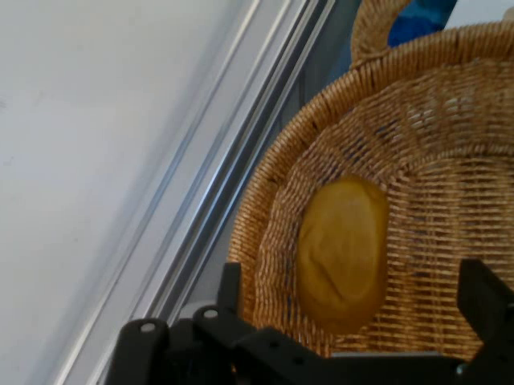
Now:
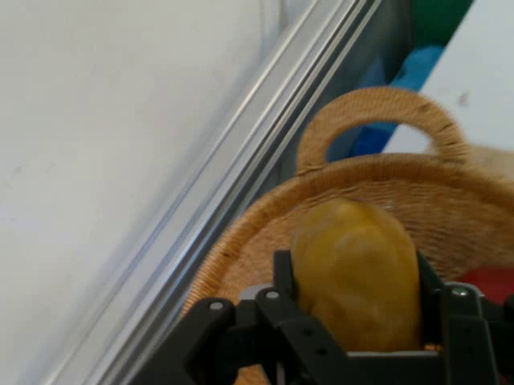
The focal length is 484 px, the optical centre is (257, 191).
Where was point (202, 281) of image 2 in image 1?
[247, 216]
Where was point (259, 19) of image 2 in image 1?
out of view
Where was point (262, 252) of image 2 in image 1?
[312, 172]
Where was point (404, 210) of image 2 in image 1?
[488, 99]
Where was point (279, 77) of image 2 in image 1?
out of view
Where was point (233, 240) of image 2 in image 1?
[278, 160]
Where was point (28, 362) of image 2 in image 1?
[56, 318]
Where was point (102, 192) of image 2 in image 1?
[107, 121]
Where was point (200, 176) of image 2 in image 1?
[217, 91]
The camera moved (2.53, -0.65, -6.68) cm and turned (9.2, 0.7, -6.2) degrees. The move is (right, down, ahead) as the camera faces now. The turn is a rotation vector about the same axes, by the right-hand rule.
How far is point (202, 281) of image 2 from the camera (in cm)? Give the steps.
In image 1: (247, 216)
Lens distortion: small
With the camera's turn undone = (247, 216) rotated by (-9.2, -0.7, 6.2) degrees = (234, 294)
Shift in x = 234 - 202 = 32 px
Pixels from centre = 234 - 257 = -23 px
Depth = (focal length * move right - pixels from centre * move ahead) / shift = (484 * 2.53 - (-23) * (-6.68)) / 32 = (1224.52 - 153.64) / 32 = 1070.88 / 32 = 33.5 cm
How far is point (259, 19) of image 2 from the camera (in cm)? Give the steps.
In image 1: out of view, so can't triangulate
Estimated depth: about 54.5 cm
